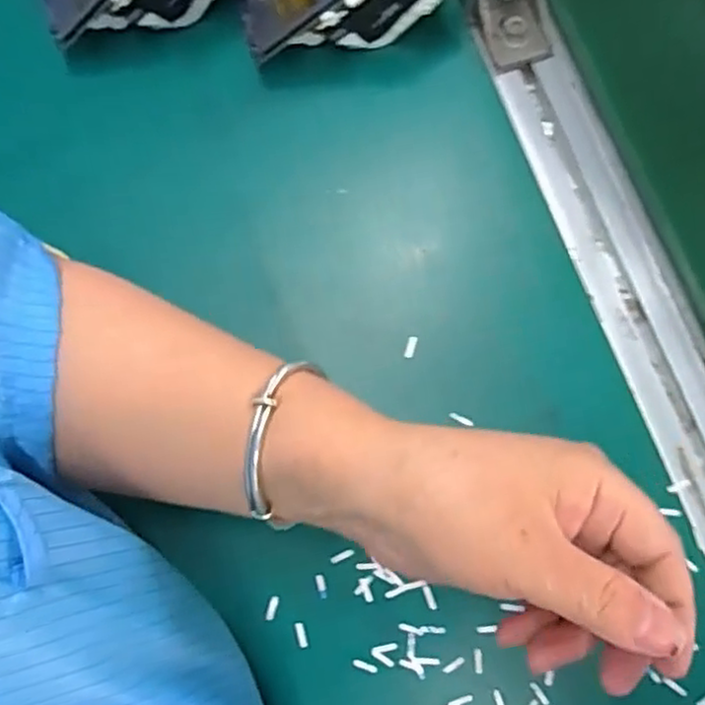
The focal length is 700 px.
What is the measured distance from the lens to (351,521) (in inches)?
9.63

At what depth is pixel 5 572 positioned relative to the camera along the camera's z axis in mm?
205

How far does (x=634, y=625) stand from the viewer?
0.196 meters

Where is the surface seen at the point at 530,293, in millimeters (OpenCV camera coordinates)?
(116, -37, 433)

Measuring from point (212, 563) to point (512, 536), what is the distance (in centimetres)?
18.9

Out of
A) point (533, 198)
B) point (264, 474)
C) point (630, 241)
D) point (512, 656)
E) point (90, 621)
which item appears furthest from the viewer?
point (533, 198)

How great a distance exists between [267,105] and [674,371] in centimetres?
27.4

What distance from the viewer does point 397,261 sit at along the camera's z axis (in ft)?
1.476

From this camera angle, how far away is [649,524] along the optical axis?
0.709ft

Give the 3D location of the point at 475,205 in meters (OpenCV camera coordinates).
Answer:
(0.079, -0.089, 0.430)

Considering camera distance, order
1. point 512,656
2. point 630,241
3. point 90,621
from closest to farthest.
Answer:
point 90,621 → point 512,656 → point 630,241

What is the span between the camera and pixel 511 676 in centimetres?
31.4

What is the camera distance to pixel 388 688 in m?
0.322

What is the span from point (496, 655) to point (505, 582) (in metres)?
0.136

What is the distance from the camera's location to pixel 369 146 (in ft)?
1.411

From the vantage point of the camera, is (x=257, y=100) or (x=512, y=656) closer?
(x=512, y=656)

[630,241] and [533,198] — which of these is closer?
[630,241]

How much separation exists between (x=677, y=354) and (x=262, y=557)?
0.235m

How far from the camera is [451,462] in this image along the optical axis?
222 millimetres

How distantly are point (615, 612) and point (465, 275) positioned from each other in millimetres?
278

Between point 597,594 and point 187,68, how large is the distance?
37.0cm

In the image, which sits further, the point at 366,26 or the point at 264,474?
the point at 366,26

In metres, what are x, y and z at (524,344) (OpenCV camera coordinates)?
(0.113, -0.004, 0.439)
